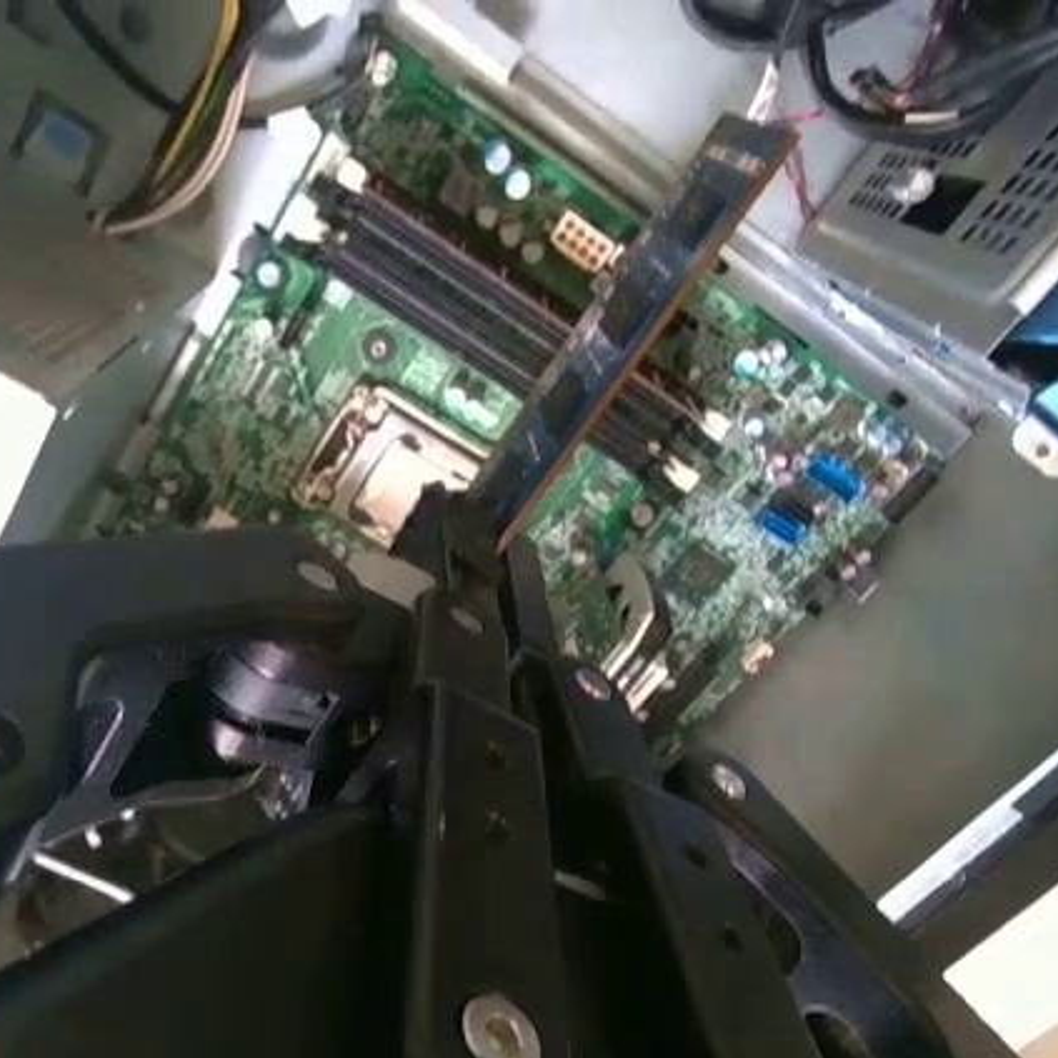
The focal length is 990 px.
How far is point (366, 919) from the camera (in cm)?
7.6
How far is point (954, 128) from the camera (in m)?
0.255
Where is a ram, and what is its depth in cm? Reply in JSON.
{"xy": [646, 286], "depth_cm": 14.6}
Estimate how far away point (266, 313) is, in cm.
33.5
